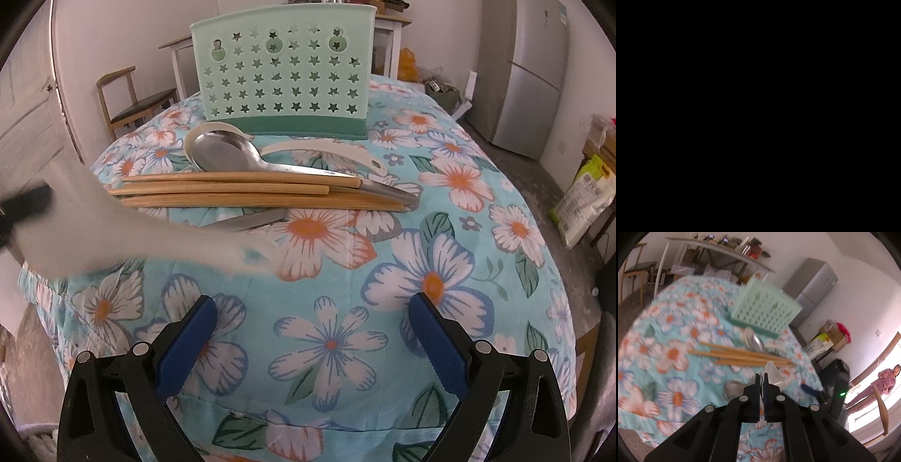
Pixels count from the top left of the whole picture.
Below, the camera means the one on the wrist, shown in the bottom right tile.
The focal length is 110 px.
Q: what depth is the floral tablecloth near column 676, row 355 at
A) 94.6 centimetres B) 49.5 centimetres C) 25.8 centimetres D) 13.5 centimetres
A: D
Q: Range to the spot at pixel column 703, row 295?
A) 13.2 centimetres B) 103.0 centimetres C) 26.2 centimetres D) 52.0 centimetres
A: C
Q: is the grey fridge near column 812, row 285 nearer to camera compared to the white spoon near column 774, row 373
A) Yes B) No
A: B
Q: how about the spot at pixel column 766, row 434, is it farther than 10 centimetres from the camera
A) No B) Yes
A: B
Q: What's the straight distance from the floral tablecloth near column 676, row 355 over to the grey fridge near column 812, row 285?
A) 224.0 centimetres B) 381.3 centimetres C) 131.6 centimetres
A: A
